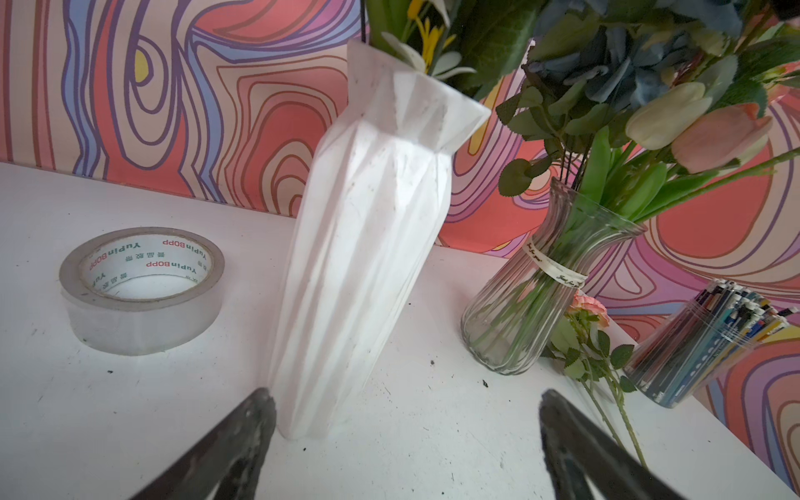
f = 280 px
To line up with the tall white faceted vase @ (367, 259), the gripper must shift left.
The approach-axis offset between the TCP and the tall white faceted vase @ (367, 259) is 2.2 inches.
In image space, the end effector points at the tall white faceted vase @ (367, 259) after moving up.
